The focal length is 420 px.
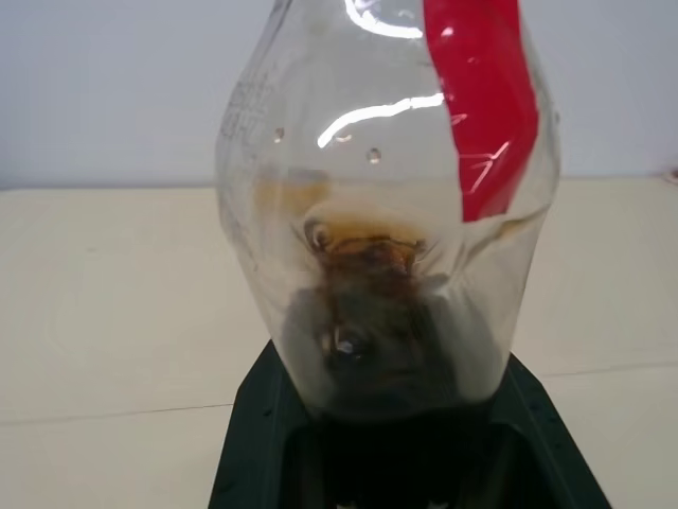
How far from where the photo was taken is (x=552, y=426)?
6.8 centimetres

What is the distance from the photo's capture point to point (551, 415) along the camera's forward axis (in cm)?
7.6

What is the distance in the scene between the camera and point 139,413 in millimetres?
220

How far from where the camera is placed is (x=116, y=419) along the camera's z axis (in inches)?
8.53

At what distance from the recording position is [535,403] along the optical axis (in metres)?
0.07

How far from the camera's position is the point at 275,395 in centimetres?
6.7

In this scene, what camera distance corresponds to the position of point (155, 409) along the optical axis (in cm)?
22.2

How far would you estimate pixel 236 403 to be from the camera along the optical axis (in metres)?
0.07
